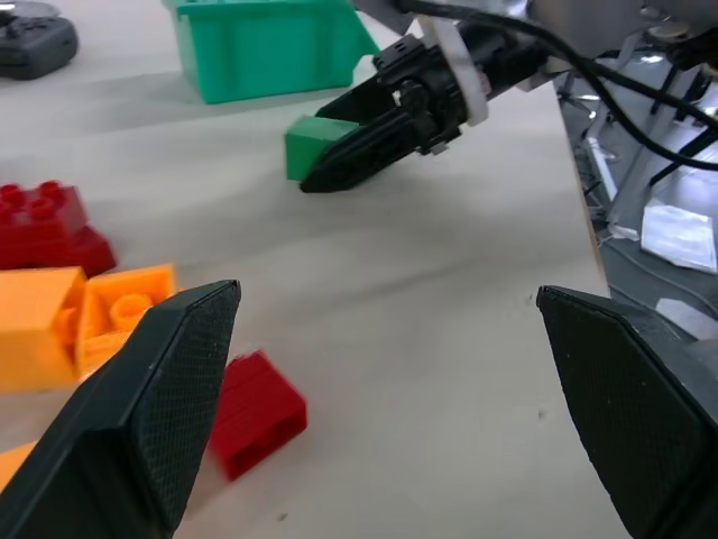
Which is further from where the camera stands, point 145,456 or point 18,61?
point 18,61

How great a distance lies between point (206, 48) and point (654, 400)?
36.5cm

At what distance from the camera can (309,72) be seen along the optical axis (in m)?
0.373

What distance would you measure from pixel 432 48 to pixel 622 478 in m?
0.239

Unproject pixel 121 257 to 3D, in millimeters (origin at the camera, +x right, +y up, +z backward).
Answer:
(-117, 7, -216)

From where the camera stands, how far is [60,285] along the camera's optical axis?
0.159m

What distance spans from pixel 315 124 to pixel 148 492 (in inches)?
9.86

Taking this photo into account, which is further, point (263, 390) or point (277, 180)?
point (277, 180)

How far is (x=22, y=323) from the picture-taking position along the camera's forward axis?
0.144 meters

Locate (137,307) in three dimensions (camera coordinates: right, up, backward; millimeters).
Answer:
(-83, -14, -166)

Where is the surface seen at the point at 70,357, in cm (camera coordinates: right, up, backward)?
(-10.2, -3.1, -15.4)

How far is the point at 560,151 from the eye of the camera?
0.339m

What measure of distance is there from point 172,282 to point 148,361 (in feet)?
0.404

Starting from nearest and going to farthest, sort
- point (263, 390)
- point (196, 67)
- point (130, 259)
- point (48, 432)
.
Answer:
point (48, 432), point (263, 390), point (130, 259), point (196, 67)

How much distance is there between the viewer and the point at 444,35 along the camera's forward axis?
24.2 centimetres

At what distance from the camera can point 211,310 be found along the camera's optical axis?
8.5 centimetres

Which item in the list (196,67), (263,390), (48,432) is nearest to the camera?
(48,432)

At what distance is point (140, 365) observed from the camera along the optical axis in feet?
0.208

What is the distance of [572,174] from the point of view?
30.9 centimetres

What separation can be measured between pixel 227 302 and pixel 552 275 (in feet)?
0.610

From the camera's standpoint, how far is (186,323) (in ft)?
0.240

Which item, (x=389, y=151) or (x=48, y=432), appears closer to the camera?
(x=48, y=432)

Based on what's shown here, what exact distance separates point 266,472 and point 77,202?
0.516ft
